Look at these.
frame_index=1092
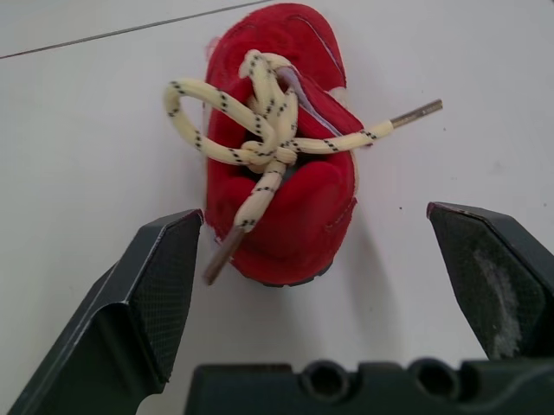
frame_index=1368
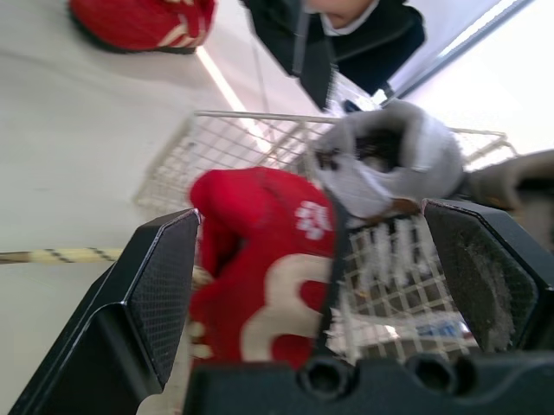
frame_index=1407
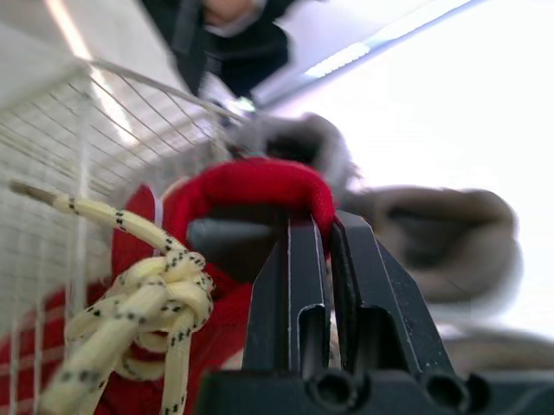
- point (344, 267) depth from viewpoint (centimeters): 7.1
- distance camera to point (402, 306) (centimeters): 6.3
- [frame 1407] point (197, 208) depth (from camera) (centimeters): 10.8
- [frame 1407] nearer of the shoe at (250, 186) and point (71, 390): point (71, 390)
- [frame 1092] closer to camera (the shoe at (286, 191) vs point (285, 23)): shoe at (286, 191)
